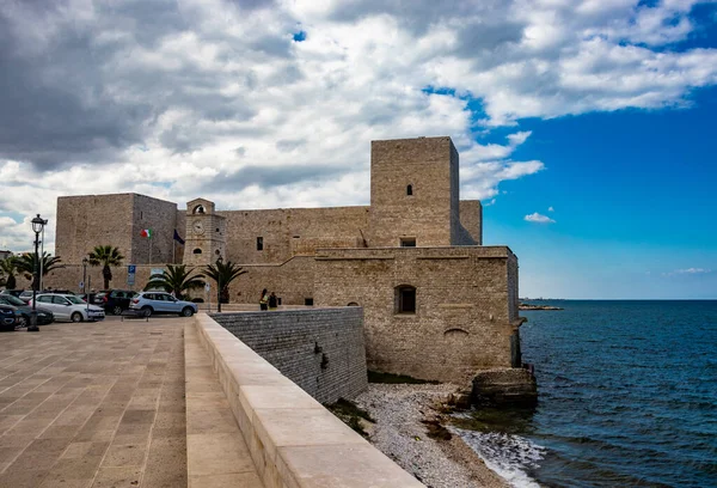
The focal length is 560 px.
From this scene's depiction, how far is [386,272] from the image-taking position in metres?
24.4

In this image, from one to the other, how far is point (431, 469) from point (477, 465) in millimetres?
1488

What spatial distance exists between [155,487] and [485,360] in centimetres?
2032

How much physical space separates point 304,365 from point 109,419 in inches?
420

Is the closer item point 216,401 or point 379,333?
point 216,401

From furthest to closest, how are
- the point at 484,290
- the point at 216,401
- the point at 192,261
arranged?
the point at 192,261 > the point at 484,290 > the point at 216,401

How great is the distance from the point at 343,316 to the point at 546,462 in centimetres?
830

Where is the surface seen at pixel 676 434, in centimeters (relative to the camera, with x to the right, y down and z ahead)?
(1095, 655, 1927)

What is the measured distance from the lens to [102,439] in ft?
16.3

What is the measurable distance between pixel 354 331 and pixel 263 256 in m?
17.2

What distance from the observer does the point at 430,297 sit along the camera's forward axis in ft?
77.6

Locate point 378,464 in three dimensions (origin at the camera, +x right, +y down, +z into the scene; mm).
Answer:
(82, 913, 2320)

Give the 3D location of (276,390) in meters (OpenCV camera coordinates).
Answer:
(-0.61, 1.10, 4.20)

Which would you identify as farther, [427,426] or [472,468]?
[427,426]

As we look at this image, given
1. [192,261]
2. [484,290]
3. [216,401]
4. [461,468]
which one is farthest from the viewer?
[192,261]

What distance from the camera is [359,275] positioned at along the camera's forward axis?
81.4ft

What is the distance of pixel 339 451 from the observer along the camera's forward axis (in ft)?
8.34

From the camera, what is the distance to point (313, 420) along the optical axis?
3199 mm

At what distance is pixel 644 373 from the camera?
106 ft

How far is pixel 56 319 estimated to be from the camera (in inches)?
860

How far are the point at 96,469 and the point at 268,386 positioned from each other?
139cm

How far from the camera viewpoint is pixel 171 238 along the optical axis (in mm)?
42531

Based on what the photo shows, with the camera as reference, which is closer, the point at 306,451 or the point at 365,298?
the point at 306,451
